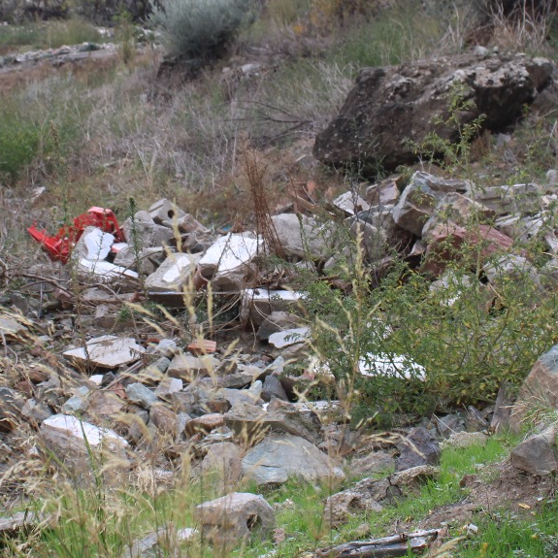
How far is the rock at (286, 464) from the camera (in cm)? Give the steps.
Opposite edges: (243, 478), (340, 469)
Actual size ≈ 37.1 cm
Size in the image = √((340 − 243)² + (478 − 469)²) = 97 px
Focal length ≈ 980 px
Depth = focal length × actual size ÷ size in the image = 980 × 37.1 ÷ 97 = 374.8 cm
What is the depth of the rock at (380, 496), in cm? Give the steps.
Opposite edges: (323, 514), (439, 468)
Actual size ≈ 42.3 cm
Size in the image = √((439 − 323)² + (514 − 468)²) = 125 px
Depth = focal length × actual size ÷ size in the image = 980 × 42.3 ÷ 125 = 331.6 cm
